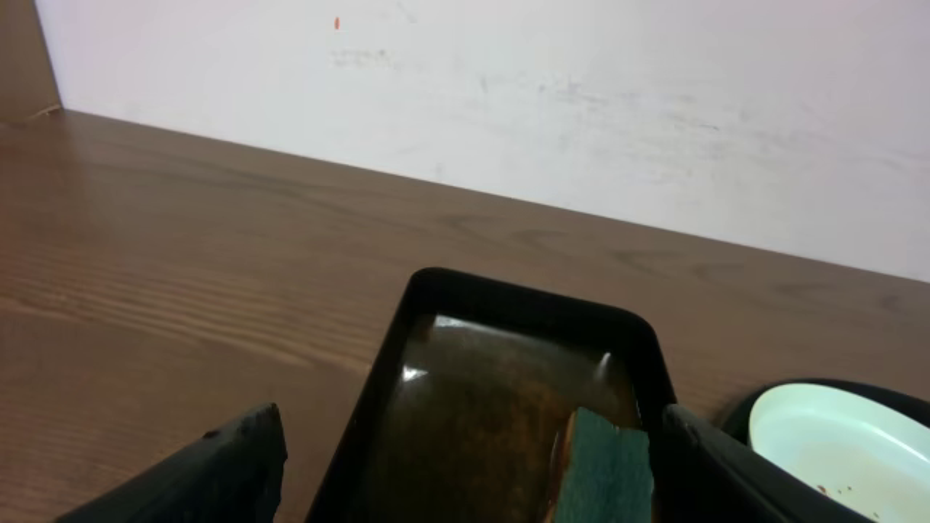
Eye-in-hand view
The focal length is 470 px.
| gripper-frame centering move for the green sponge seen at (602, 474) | right 0.07 m and down 0.14 m |
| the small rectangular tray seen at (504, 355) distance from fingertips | 0.27 m |
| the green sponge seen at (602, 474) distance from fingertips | 0.19 m |
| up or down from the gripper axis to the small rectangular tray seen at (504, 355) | down |
